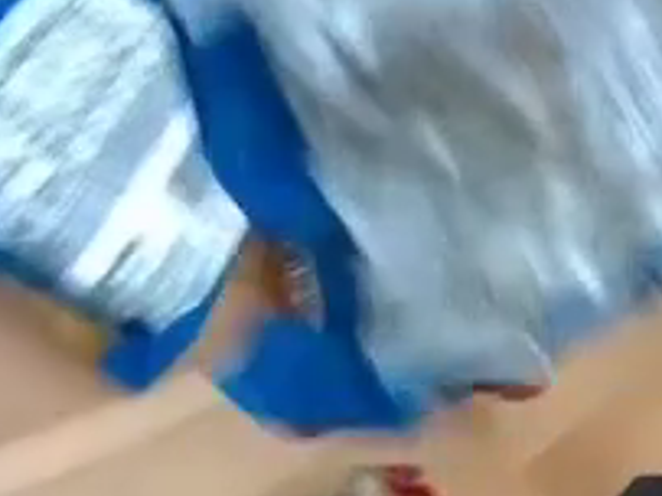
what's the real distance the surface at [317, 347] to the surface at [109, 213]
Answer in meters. It comes to 0.095 meters.
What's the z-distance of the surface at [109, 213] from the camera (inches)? Approximately 12.8 inches.
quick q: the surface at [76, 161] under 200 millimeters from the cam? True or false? False.
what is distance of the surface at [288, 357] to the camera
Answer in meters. The depth is 0.382 meters.
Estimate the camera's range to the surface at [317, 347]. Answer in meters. It's roughly 0.386 meters from the lens.
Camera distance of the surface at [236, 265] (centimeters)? I'd say 39.3 centimeters.
